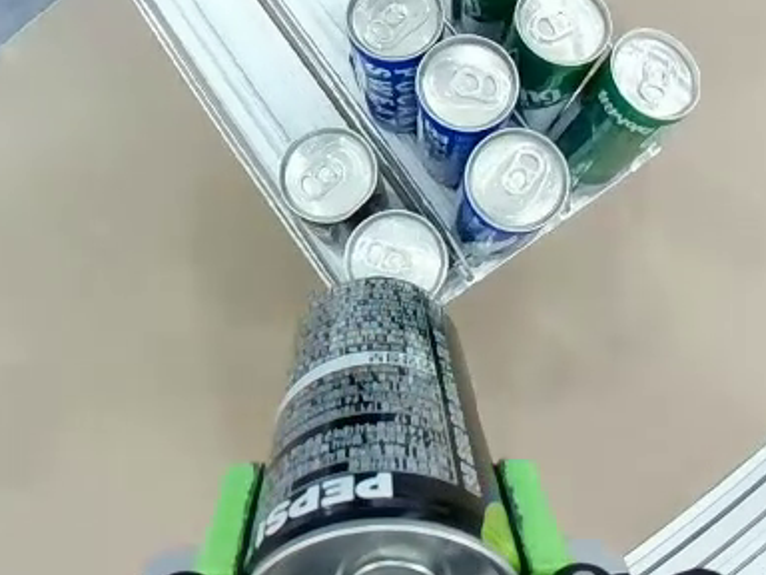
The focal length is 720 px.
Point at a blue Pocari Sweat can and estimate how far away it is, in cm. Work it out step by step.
Location: (467, 78)
Edges: (417, 74), (492, 131)
Span in the image = √((492 − 417)² + (131 − 74)²) = 94 px
True span ≈ 4.8 cm
Depth = focal length × true span / span in the image = 720 × 4.8 / 94 = 36.8 cm
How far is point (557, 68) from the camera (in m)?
0.352
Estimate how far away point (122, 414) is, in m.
0.486
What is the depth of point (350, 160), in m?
0.366
